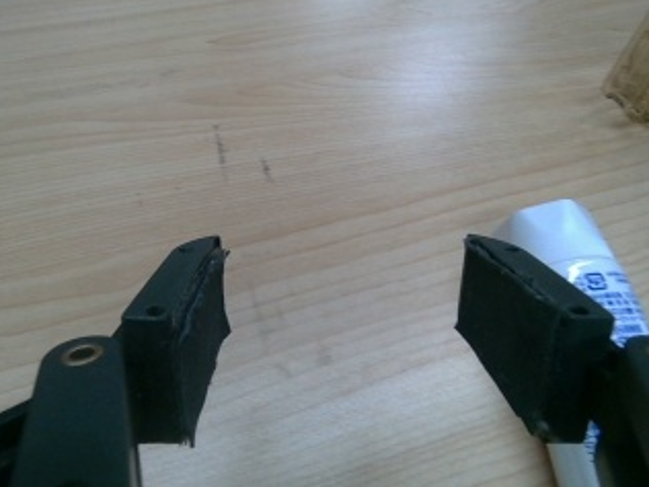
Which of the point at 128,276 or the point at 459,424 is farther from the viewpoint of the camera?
the point at 128,276

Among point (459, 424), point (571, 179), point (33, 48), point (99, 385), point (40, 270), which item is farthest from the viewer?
point (33, 48)

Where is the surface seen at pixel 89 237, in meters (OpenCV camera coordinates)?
(-0.107, -0.003, 0.196)

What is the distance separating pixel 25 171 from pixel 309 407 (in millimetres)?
182

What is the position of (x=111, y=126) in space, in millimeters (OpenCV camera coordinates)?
(-117, -64, 236)

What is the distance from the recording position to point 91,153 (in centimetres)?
22.5

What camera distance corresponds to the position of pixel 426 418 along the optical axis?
0.534 feet

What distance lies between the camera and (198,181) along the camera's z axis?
21.9 cm

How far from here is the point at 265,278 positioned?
0.625 feet

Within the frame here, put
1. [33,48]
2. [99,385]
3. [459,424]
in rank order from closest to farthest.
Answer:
1. [99,385]
2. [459,424]
3. [33,48]

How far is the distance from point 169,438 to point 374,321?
119 millimetres

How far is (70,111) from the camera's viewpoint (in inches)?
9.51

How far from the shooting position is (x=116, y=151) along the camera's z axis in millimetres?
226

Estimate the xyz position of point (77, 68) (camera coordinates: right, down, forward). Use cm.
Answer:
(-15.2, -10.7, 26.3)

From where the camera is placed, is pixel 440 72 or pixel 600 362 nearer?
pixel 600 362

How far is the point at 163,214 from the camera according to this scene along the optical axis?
205 mm

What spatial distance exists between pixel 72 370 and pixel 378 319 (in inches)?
5.34

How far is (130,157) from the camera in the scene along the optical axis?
0.737ft

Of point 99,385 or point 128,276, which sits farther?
point 128,276

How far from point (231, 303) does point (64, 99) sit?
16.8cm

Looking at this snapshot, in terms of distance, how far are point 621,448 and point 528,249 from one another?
0.111 meters

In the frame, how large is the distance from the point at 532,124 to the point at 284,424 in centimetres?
21.1

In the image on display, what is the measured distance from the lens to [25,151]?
8.79 inches
